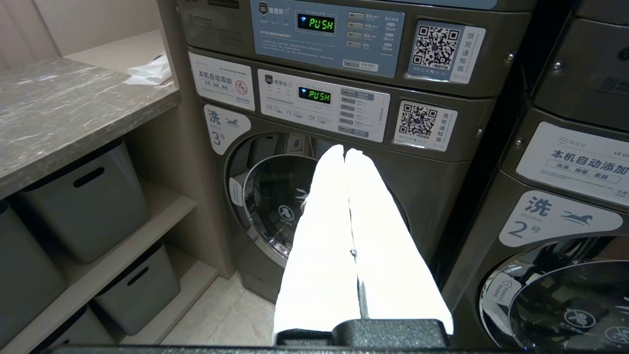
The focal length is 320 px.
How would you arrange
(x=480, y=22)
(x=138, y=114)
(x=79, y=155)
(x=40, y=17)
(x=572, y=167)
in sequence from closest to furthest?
1. (x=480, y=22)
2. (x=572, y=167)
3. (x=79, y=155)
4. (x=138, y=114)
5. (x=40, y=17)

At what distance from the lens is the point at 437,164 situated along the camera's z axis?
63.4 cm

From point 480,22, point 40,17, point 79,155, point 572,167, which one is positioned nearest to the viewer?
point 480,22

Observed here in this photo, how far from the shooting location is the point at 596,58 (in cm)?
42.8

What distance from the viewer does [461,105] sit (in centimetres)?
54.7

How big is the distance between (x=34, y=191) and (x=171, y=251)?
78.4 cm

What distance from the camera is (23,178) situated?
0.592 metres

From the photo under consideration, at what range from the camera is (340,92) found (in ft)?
2.009

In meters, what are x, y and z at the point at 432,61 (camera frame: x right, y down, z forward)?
(0.192, -0.194, 0.520)

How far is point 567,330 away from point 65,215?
123.2 centimetres

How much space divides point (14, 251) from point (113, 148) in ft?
1.029

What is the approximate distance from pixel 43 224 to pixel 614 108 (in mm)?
1179

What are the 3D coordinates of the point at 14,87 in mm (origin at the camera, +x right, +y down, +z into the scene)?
(-772, -240, 827)

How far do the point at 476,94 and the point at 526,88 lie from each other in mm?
85

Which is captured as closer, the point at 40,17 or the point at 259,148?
the point at 259,148

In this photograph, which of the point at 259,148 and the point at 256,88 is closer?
the point at 256,88

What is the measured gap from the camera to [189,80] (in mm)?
805

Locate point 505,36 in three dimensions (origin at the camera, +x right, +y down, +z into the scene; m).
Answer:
(0.283, -0.212, 0.469)

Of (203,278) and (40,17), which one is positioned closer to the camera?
(40,17)

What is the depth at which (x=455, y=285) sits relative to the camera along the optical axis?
82.1 cm

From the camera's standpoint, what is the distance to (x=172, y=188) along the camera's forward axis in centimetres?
114.2

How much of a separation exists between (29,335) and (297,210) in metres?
0.729

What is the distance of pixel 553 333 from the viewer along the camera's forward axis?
75.0 centimetres
